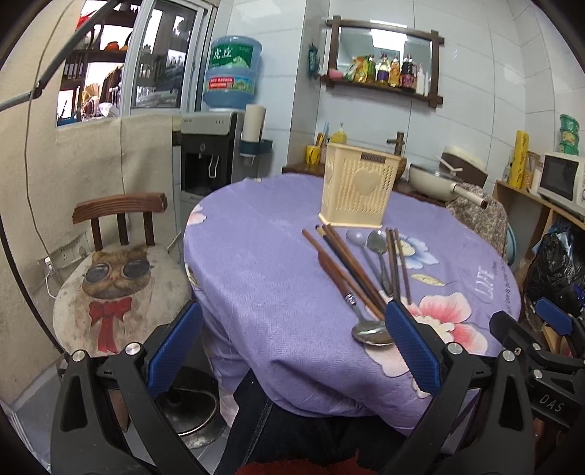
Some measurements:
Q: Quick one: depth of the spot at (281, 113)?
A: Roughly 102.2 cm
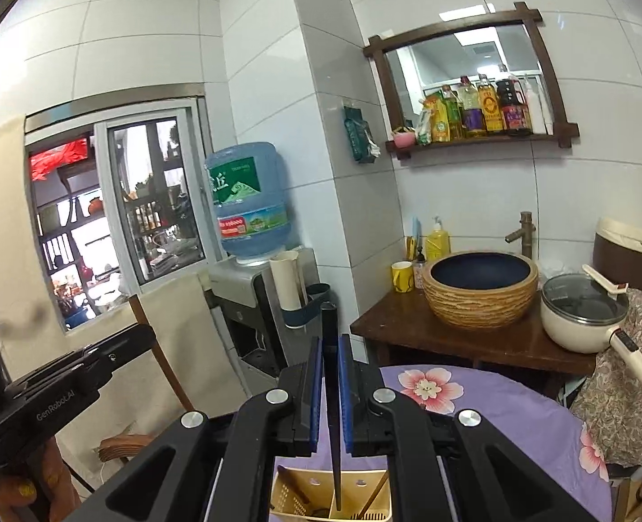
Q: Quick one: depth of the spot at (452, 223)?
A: Roughly 102.2 cm
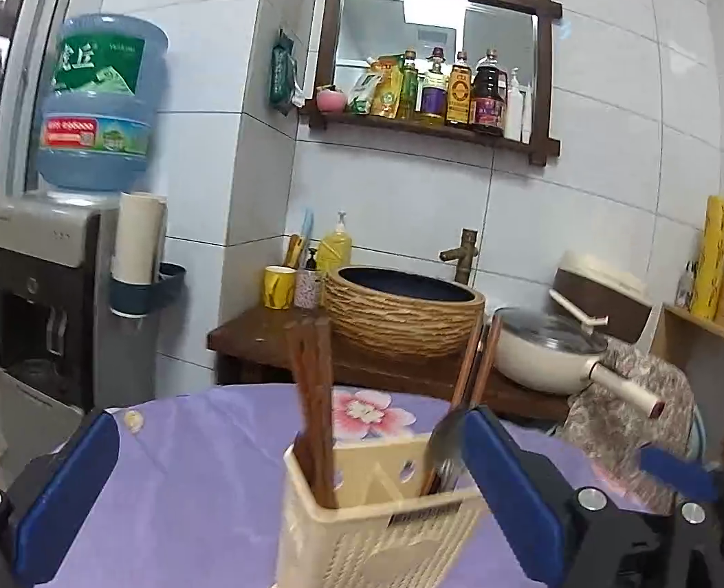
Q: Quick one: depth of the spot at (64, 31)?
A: Roughly 58.3 cm
